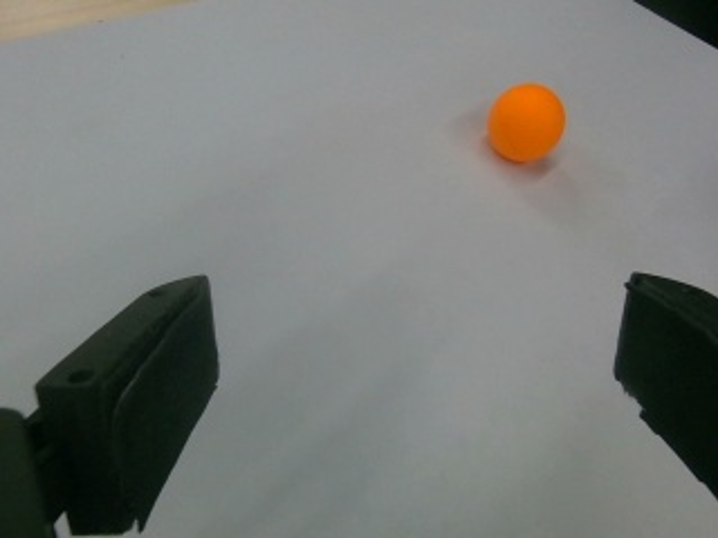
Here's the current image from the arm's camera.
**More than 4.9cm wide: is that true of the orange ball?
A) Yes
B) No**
B) No

